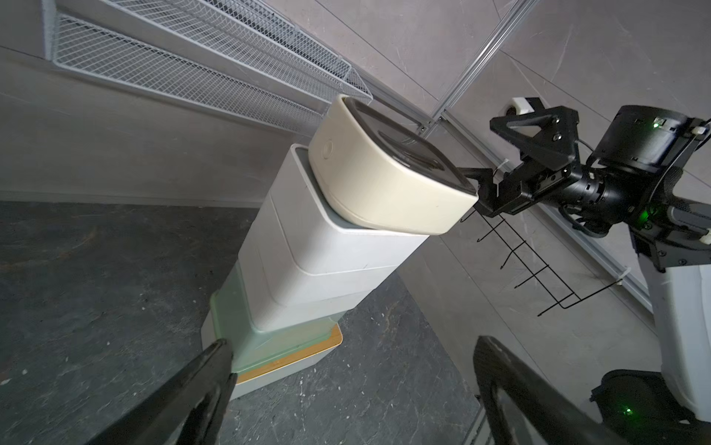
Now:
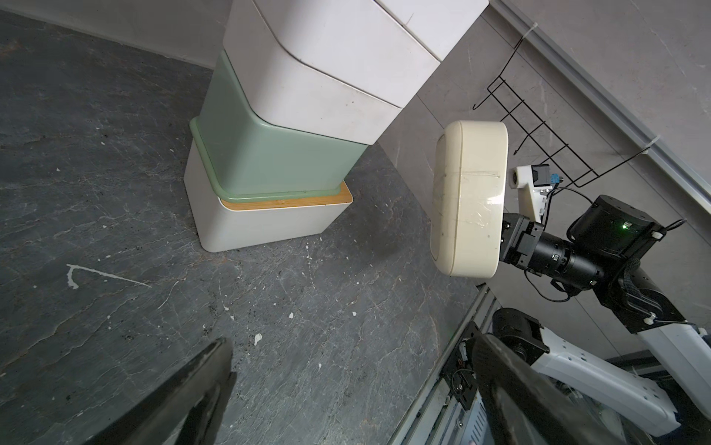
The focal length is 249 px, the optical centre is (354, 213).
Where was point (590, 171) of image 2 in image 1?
[572, 294]
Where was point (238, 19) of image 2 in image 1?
[249, 253]
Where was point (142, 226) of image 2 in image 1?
hidden
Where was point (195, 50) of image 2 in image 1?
[223, 195]
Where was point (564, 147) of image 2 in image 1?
[546, 267]
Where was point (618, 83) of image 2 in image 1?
hidden
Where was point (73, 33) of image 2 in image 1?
[134, 208]
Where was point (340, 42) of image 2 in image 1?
[315, 292]
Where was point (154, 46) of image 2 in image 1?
[192, 198]
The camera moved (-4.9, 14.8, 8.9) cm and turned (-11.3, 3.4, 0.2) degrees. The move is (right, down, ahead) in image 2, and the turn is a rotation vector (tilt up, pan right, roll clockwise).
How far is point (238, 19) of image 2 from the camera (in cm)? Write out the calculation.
Match in image 1: (249, 253)
Lens distortion: small, but non-square pixels can throw off triangulation
Depth ≈ 22.3 cm
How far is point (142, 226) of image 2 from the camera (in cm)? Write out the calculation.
Match in image 1: hidden, so can't triangulate
Depth ≈ 29.0 cm
